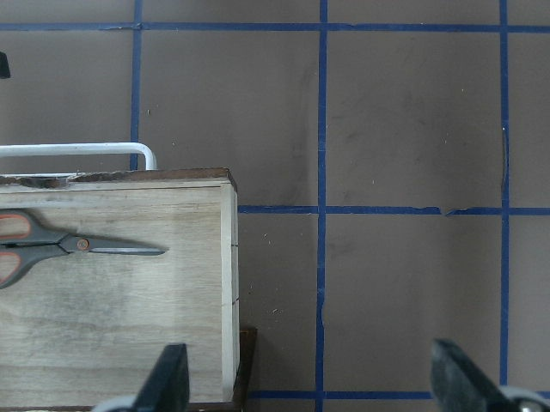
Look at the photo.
how far from the scissors at column 33, row 244 are the gripper tips right now
Tell me briefly. Distance is 347 millimetres.
How far do I shift left or right to line up with the handle at column 14, row 150? Tell me briefly. Looks like 267 millimetres to the left.
how far till the fingertips are even with the handle at column 14, row 150
Tell me briefly. 230 millimetres more.
Tell me the up/down offset of the handle at column 14, row 150 relative to the end effector's line of sight in the wrist image. Tell me briefly. Target offset 89 millimetres up.
